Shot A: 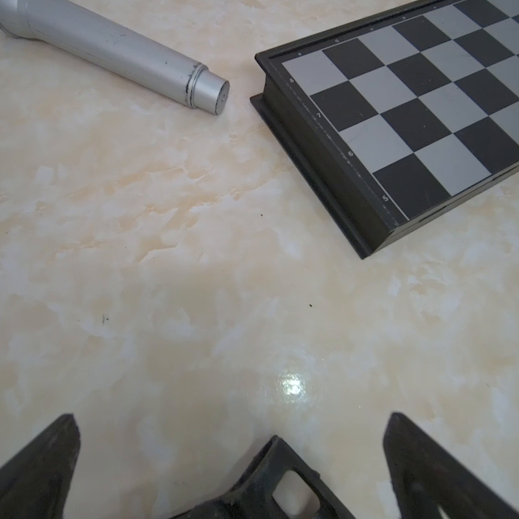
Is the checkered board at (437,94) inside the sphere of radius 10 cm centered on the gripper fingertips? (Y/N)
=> N
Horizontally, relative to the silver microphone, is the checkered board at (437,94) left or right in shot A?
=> right
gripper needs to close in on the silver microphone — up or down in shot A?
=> up
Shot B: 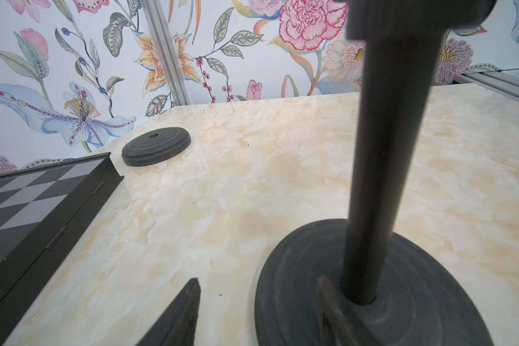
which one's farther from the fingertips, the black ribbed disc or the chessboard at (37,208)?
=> black ribbed disc
